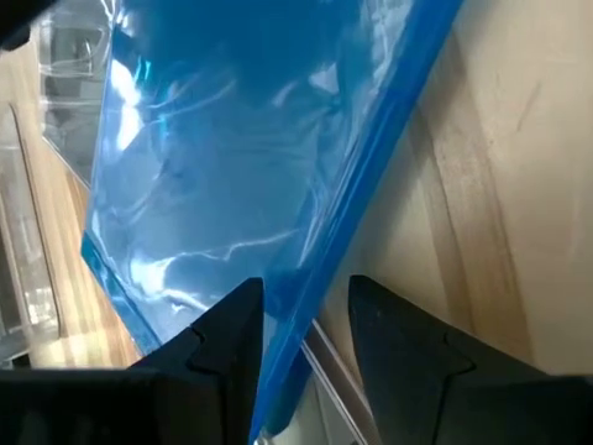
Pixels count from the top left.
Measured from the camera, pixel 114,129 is 177 mm away.
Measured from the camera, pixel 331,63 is 101 mm away.
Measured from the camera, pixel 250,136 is 120 mm away.
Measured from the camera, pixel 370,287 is 97 mm away.
